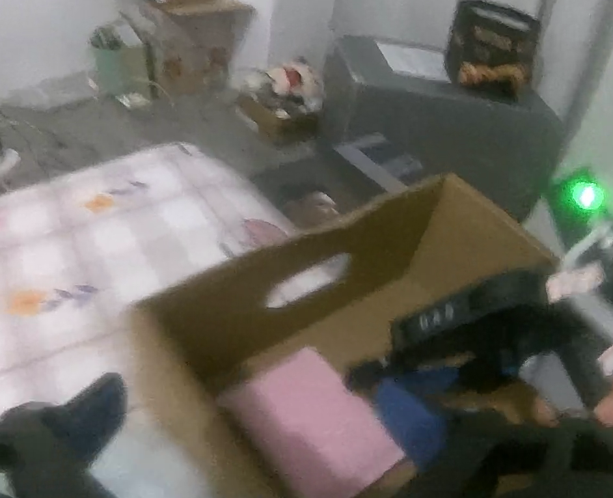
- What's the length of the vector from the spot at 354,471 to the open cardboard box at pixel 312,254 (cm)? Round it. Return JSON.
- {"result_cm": 15}
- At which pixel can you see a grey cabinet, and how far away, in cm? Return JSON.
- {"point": [436, 116], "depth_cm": 101}
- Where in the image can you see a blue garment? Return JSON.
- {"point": null}
